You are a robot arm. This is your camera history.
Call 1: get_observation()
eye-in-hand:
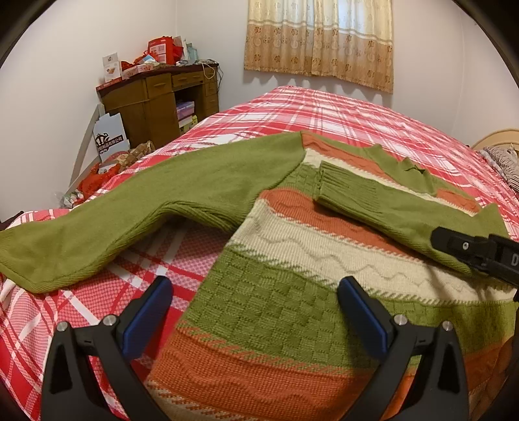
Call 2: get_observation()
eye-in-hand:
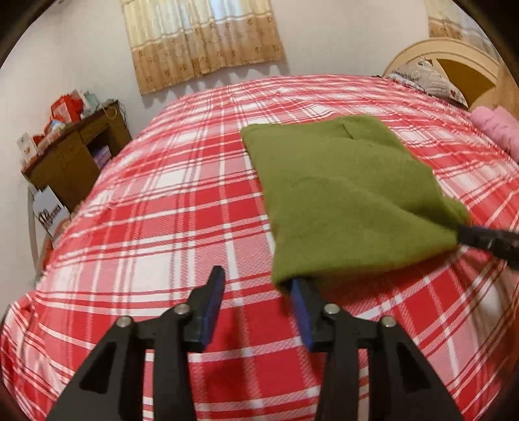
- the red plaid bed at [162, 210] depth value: 23.4 cm
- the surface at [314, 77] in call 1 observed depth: 150.9 cm
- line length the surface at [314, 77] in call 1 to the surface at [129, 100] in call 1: 165.5 cm
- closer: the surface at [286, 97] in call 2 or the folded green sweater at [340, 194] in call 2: the folded green sweater at [340, 194] in call 2
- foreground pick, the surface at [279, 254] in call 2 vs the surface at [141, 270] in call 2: the surface at [279, 254] in call 2
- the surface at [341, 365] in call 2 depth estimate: 4.6 cm
